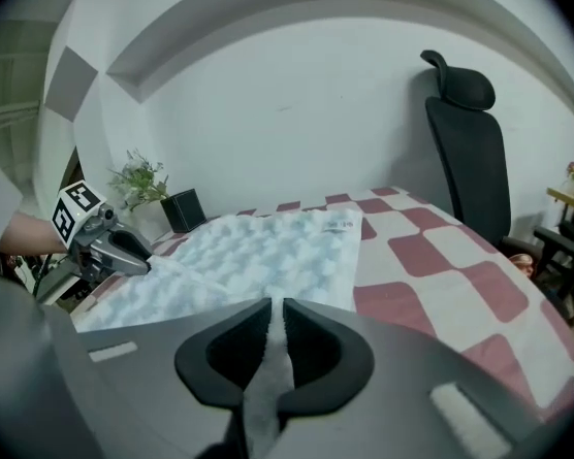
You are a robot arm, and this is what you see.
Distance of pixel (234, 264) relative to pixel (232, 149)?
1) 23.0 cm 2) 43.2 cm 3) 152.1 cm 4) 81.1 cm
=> 2
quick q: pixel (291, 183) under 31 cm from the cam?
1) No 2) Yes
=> 1
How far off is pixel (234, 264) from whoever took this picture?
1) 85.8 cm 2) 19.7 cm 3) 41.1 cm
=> 2
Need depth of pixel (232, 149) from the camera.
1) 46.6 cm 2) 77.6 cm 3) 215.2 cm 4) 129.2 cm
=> 1
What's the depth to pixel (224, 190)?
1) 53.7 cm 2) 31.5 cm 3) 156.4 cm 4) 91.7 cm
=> 1
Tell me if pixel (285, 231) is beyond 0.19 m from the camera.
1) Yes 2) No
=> 1
